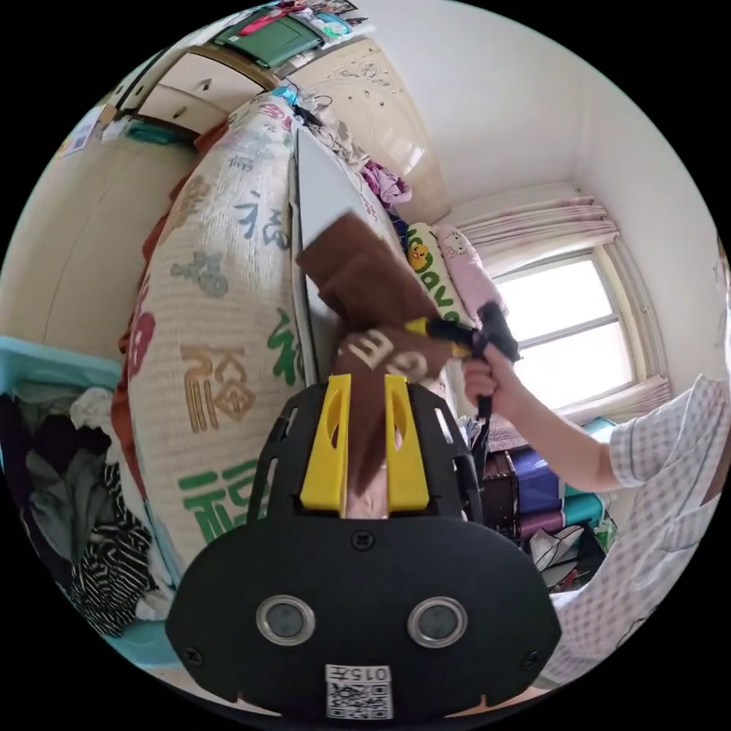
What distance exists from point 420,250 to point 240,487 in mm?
1619

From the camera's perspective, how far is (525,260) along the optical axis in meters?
1.512

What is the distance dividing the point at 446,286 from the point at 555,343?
1.411 metres

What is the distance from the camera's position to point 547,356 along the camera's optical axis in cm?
165.9

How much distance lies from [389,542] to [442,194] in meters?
2.447

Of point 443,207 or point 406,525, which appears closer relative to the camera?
point 406,525

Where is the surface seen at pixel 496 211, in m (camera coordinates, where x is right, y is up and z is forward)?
(1.273, 1.591, 1.523)

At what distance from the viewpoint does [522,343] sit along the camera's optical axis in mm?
1775

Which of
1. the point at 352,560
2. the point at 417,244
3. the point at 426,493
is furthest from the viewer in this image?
the point at 417,244

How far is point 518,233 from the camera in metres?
1.455

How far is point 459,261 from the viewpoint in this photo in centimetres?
124.9

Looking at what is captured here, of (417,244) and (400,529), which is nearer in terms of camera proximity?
(400,529)

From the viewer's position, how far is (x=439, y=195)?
157.2 cm

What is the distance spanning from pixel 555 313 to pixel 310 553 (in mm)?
2521

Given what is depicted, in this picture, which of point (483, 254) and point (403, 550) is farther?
point (483, 254)

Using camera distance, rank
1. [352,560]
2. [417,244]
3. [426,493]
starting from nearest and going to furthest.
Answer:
[352,560], [426,493], [417,244]

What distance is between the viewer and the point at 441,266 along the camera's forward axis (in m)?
1.310

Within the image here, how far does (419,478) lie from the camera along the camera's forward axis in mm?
67

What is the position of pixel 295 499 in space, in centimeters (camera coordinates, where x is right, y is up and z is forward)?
(-2.4, -4.3, 6.1)

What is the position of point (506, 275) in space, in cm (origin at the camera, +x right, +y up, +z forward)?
(139.6, 96.8, 174.7)

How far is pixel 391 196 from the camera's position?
3.957ft

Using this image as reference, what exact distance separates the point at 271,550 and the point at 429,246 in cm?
166.7

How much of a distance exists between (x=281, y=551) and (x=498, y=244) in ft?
7.655
